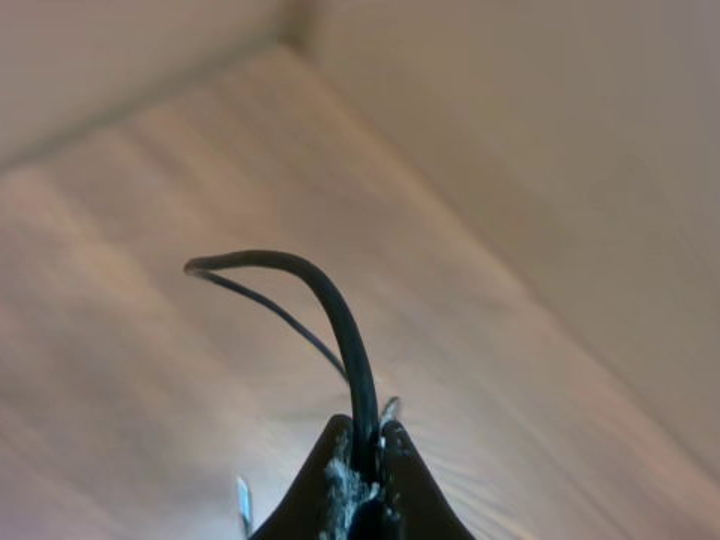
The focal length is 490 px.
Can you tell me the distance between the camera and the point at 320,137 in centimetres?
67.6

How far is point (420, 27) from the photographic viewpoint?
21.80 inches

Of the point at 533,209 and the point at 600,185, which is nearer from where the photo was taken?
the point at 600,185

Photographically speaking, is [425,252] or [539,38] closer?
[539,38]

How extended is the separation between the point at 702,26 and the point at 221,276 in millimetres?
508

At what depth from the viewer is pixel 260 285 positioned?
0.57 metres

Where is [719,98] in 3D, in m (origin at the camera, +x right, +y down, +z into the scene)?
(0.302, -0.144, 0.396)

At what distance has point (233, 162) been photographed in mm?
618

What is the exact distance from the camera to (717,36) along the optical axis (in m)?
0.38

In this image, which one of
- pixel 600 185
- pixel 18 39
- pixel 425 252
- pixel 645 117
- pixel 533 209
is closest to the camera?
pixel 18 39

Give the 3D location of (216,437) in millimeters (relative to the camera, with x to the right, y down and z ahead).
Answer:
(-143, 167, 490)

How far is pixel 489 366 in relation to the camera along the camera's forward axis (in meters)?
0.62

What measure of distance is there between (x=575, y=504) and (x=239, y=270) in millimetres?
491

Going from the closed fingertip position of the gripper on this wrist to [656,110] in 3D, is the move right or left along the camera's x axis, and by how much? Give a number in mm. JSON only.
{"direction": "right", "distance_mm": 270}

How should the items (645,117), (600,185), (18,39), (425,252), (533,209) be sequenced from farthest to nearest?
1. (425,252)
2. (533,209)
3. (600,185)
4. (645,117)
5. (18,39)

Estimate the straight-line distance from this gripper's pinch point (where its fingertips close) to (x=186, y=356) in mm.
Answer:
458

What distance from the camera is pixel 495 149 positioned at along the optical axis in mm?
583

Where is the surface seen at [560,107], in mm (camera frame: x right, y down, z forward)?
(208, -169, 497)

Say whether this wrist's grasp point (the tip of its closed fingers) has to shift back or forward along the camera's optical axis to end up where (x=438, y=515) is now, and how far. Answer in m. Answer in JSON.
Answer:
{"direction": "back", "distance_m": 0.036}

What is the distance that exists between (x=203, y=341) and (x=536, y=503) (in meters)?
0.43

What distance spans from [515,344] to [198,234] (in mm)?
423

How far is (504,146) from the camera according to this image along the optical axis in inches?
22.50

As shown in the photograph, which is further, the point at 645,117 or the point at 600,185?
the point at 600,185

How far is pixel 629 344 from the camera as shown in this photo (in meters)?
0.62

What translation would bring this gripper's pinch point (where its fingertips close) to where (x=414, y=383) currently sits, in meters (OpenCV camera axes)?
(0.063, 0.100, 0.481)

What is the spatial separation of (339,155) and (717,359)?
1.737 feet

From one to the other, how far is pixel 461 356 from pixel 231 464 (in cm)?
29.6
